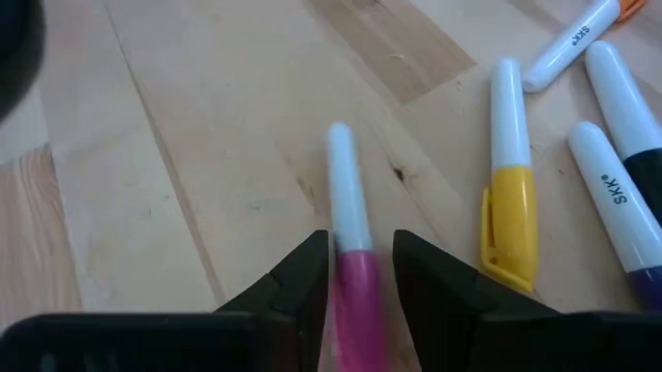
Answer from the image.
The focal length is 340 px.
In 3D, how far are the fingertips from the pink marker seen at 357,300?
About 1.7 cm
